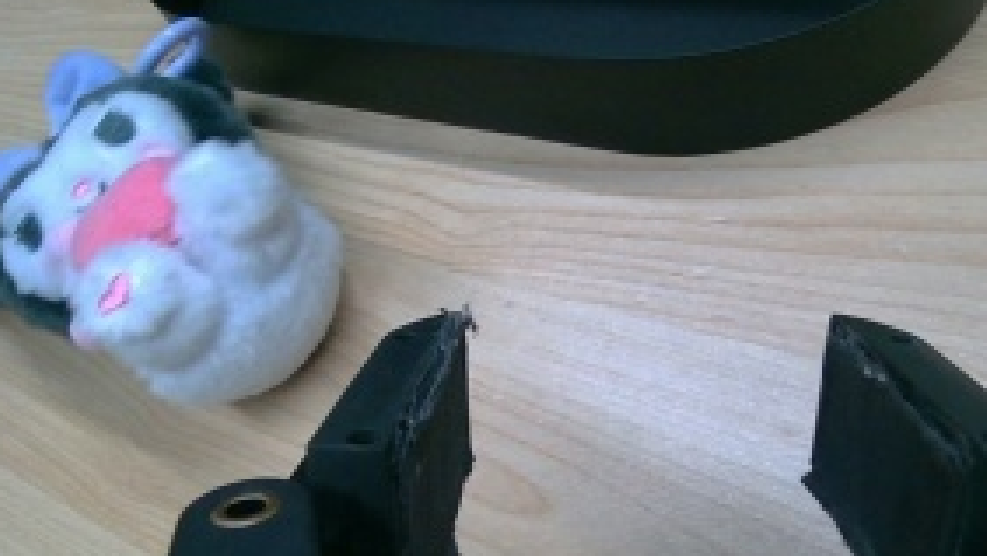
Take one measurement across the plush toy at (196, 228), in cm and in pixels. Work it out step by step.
Physical size ~ 8.3 cm
Edge pixels: (50, 128), (330, 320)
Size in the image = sqrt((330 - 50)**2 + (320 - 128)**2) = 340 px
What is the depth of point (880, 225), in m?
0.17
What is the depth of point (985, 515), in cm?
7.2
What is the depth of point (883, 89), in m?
0.18
